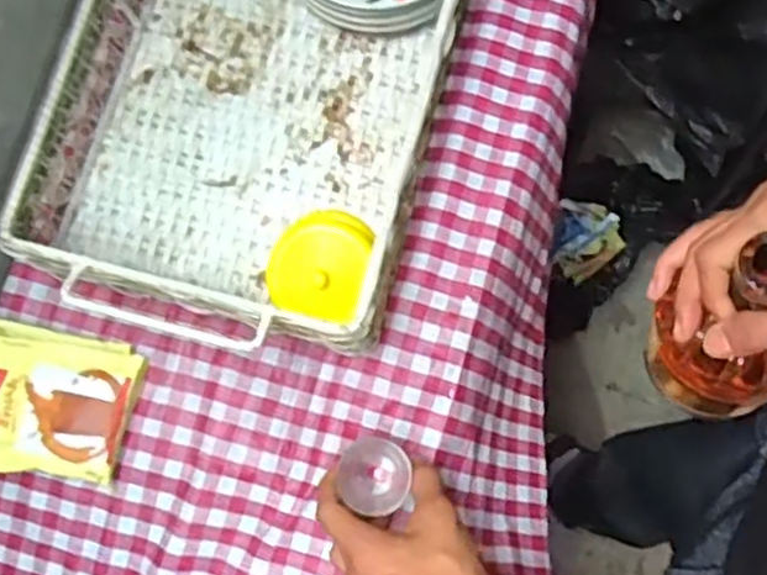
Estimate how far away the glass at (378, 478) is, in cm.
52.8
